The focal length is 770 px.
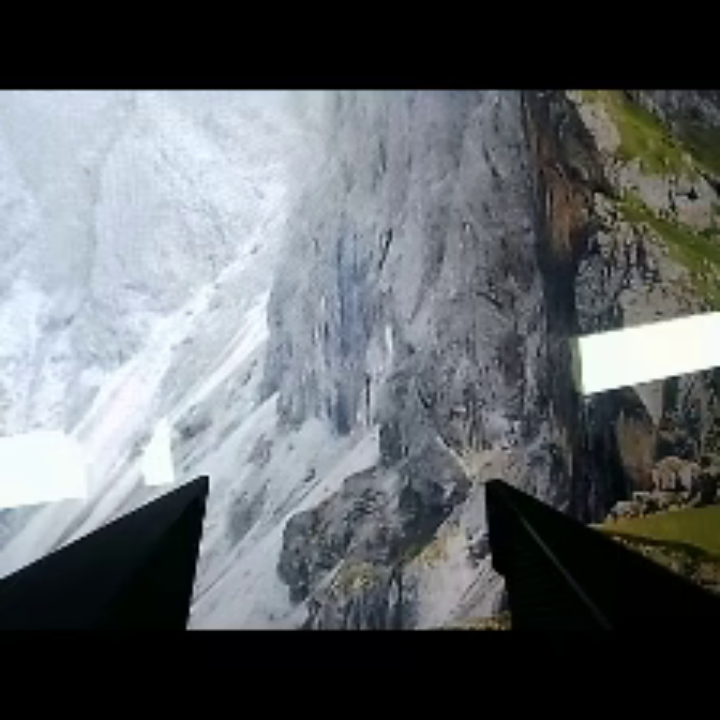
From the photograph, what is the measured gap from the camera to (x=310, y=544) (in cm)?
41.4

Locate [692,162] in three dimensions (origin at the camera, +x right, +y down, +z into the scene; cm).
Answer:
(19.8, -11.7, 42.9)

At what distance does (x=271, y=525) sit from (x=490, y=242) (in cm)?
18.9

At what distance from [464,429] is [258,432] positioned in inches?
4.45

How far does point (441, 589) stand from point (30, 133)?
0.318 m

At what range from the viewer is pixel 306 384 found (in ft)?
1.310

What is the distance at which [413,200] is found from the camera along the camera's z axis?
39.6 centimetres

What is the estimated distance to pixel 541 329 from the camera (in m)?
0.424

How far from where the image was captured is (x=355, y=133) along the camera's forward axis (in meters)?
0.384

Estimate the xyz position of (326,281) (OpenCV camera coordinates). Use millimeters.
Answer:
(-5, -46, 394)

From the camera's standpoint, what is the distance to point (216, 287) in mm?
382

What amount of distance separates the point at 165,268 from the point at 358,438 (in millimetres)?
133

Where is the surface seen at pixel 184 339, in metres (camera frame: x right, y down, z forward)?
(-0.075, -0.016, 0.382)

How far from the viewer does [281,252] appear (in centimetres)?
38.6

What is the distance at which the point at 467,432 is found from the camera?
1.392 feet

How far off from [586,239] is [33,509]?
320 millimetres

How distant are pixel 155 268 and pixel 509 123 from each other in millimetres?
195

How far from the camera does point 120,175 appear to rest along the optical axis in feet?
1.195
